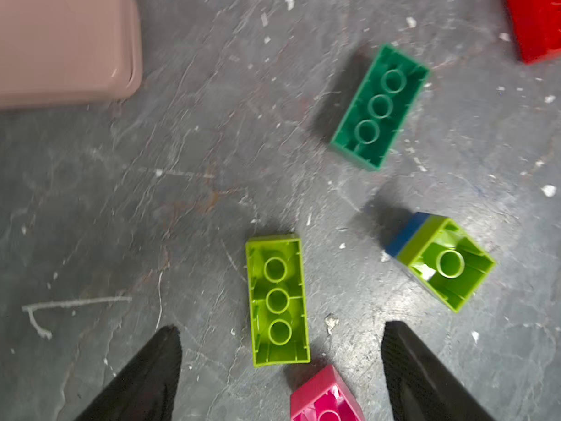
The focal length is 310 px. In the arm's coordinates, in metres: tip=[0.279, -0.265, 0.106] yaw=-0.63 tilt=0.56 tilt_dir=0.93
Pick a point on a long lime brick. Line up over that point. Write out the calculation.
Long lime brick: pixel (277, 298)
Spot straight below the gripper: (282, 280)
Gap right in the image ≈ -0.003 m
Gap up in the image ≈ -0.011 m
Image right, in the arm's axes = (cos(yaw), sin(yaw)) = (cos(-0.63), sin(-0.63)) = (0.808, -0.589)
Image up, in the arm's axes = (-sin(yaw), cos(yaw)) = (0.589, 0.808)
Move = gap right × image right + gap up × image up = -0.003 × (0.808, -0.589) + (-0.011) × (0.589, 0.808) = (-0.009, -0.007) m
Target = tip + move = (0.279, -0.265) + (-0.009, -0.007) = (0.270, -0.272) m
Distance to move = √((-0.009)² + (-0.007)²) = 0.011 m
Lined up to begin with (within 0.02 m)? 0.011 < 0.02, so yes
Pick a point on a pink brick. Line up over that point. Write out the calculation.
Pink brick: pixel (330, 412)
Spot straight below the gripper: (282, 280)
Gap right in the image ≈ 0.026 m
Gap up in the image ≈ -0.068 m
Image right, in the arm's axes = (cos(yaw), sin(yaw)) = (cos(-0.63), sin(-0.63)) = (0.808, -0.589)
Image up, in the arm's axes = (-sin(yaw), cos(yaw)) = (0.589, 0.808)
Move = gap right × image right + gap up × image up = 0.026 × (0.808, -0.589) + (-0.068) × (0.589, 0.808) = (-0.019, -0.070) m
Target = tip + move = (0.279, -0.265) + (-0.019, -0.070) = (0.260, -0.335) m
Distance to move = √((-0.019)² + (-0.070)²) = 0.073 m
Lined up to begin with (within 0.02 m)? 0.073 ≥ 0.02, so no
